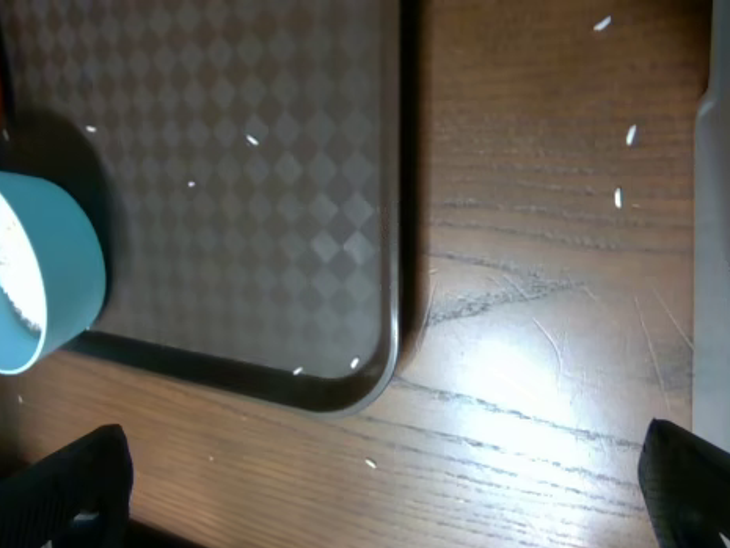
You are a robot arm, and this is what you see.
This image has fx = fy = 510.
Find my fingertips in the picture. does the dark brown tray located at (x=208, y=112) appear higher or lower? higher
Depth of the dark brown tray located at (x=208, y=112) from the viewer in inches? 9.7
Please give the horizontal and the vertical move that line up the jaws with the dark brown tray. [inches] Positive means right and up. (-3.5, 1.7)
